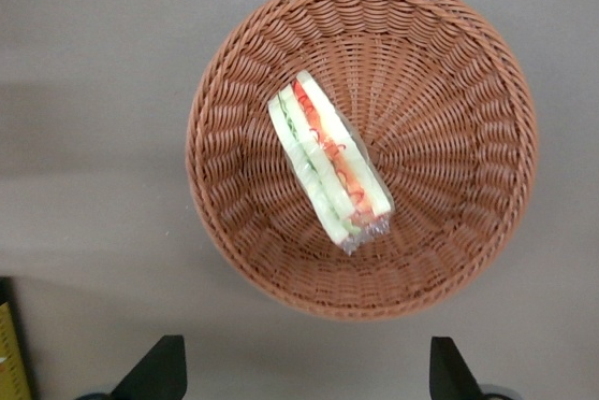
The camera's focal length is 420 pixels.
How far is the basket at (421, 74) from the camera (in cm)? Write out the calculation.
True size: about 28.7 cm
Edge pixels: (266, 291), (459, 1)
Size in pixels = sqrt((459 - 266)^2 + (291 - 1)^2) = 348 px
Distance = focal length * true size / size in pixels = 420 * 28.7 / 348 = 34.6 cm
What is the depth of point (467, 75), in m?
0.352
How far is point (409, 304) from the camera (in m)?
0.384
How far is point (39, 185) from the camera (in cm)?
40.4
